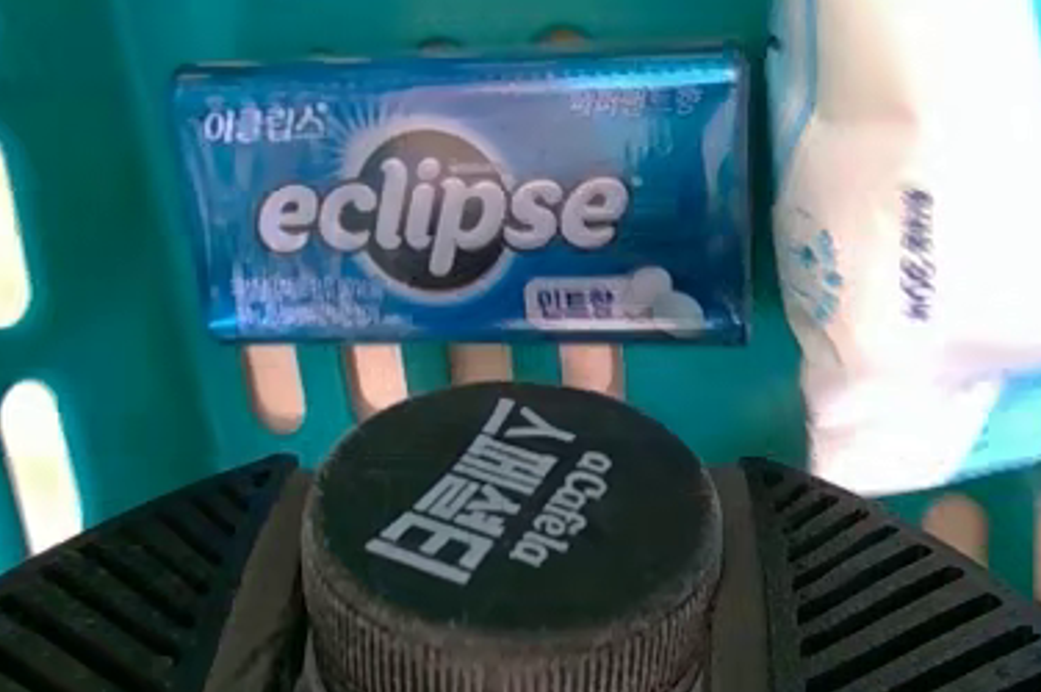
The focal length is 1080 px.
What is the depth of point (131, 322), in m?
0.163
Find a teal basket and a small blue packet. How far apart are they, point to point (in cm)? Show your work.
Teal basket: pixel (87, 23), depth ≈ 15.4 cm
Small blue packet: pixel (524, 192), depth ≈ 13.9 cm
Offset across the image ≈ 6.9 cm
Depth offset = 15.4 - 13.9 = 1.5 cm
Distance = sqrt(offset across the image^2 + depth offset^2) = sqrt(6.9^2 + 1.5^2) = 7.1 cm
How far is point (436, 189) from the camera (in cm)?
14.1
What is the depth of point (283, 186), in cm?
14.4
